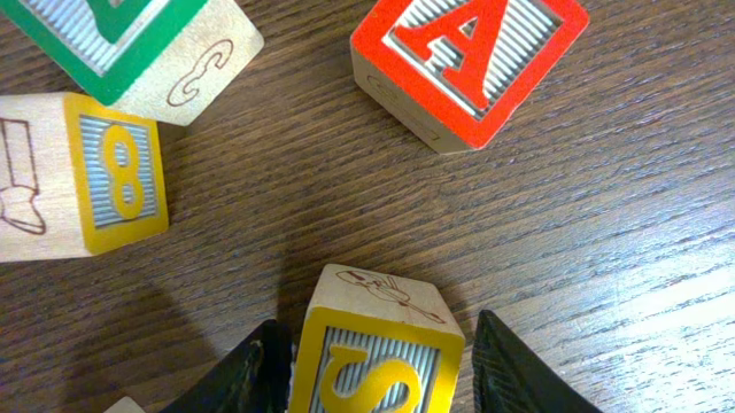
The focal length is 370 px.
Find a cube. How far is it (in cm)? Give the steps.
Location: (381, 348)
Edge pixels: (302, 336), (458, 367)
Apparent size = sqrt((458 - 302)^2 + (367 - 336)^2) = 159 px
Actual size ≈ 3.0 cm
Depth = focal length * actual size / apparent size = 370 * 3.0 / 159 = 7.0 cm
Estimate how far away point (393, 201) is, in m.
0.098
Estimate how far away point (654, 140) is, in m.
0.096
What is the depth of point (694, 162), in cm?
9.7
